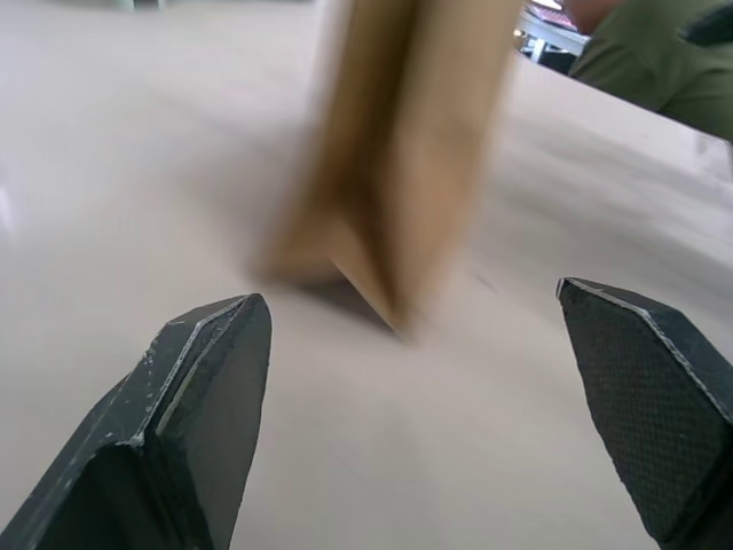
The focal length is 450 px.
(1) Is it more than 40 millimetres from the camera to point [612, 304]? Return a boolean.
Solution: true
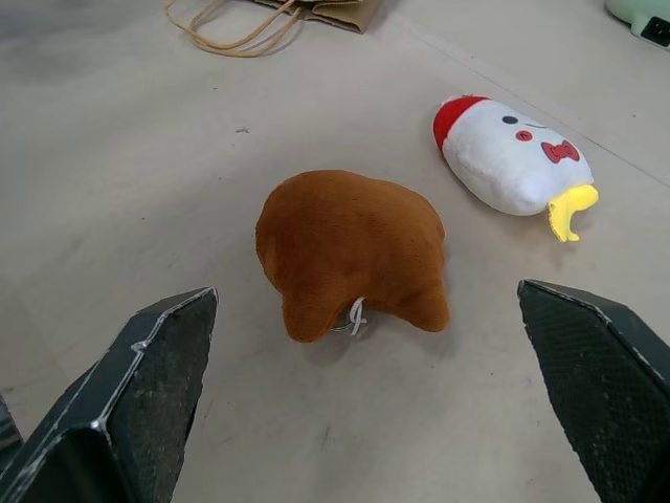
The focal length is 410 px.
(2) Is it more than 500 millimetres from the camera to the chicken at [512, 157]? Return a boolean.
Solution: false
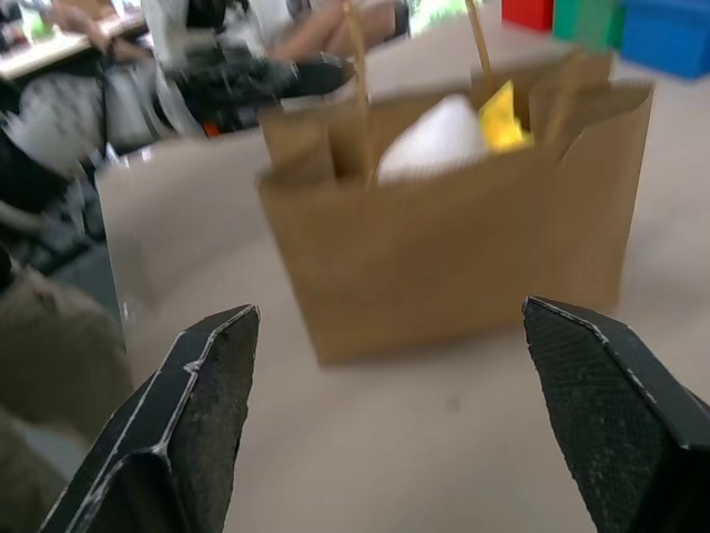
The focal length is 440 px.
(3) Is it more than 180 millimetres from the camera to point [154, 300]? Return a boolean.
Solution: true
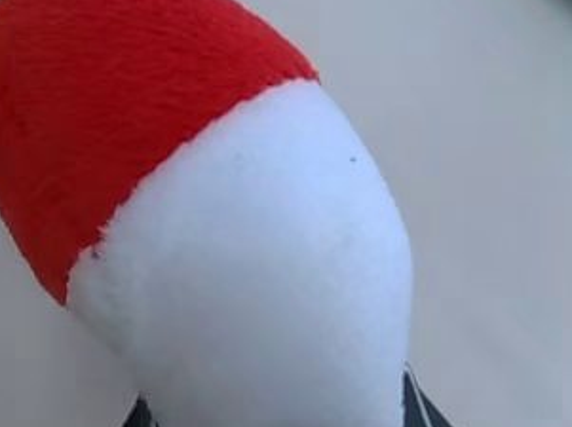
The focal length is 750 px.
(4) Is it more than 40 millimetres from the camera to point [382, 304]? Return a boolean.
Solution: true
